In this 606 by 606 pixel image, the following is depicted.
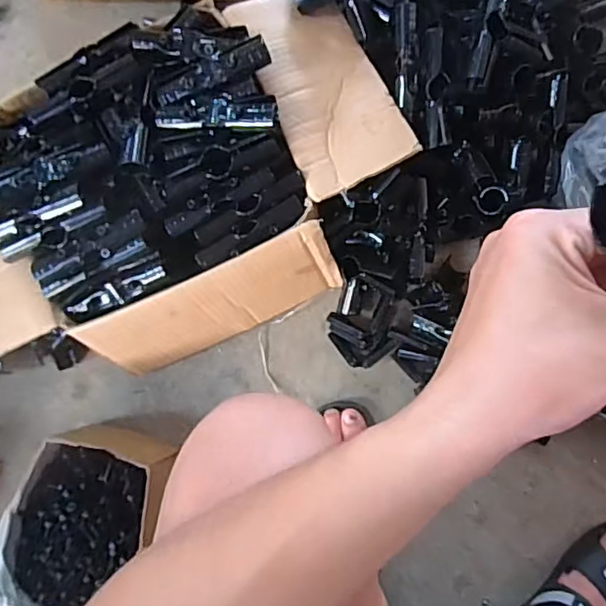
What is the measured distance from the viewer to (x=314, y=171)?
623mm

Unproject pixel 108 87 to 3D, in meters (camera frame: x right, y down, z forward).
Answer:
(-0.211, -0.241, 0.631)

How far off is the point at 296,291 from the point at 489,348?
506mm

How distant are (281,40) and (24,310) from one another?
1.388 ft

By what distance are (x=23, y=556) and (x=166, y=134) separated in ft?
1.652

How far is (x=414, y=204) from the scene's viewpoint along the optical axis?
67.5cm

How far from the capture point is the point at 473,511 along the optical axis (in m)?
0.686

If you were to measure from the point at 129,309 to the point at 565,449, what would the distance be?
541 millimetres

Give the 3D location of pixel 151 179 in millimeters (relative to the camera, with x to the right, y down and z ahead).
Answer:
(-162, -137, 625)

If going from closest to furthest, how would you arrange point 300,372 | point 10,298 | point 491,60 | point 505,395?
point 505,395 < point 491,60 < point 10,298 < point 300,372

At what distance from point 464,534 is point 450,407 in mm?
547

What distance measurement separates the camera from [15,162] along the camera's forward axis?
2.113 feet

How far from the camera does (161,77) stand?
2.045 feet

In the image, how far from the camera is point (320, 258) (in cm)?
66.6

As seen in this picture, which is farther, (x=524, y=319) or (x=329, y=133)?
(x=329, y=133)

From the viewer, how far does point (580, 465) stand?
2.189 ft

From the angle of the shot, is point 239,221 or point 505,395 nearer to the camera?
point 505,395

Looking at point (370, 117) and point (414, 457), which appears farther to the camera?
point (370, 117)

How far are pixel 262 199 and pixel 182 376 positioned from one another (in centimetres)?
28.1

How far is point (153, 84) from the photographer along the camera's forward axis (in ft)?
2.069

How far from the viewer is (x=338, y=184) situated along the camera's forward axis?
2.043 ft

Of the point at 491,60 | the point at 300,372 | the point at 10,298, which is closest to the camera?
the point at 491,60

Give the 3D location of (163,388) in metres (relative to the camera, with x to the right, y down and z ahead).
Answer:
(-0.177, 0.109, 0.768)
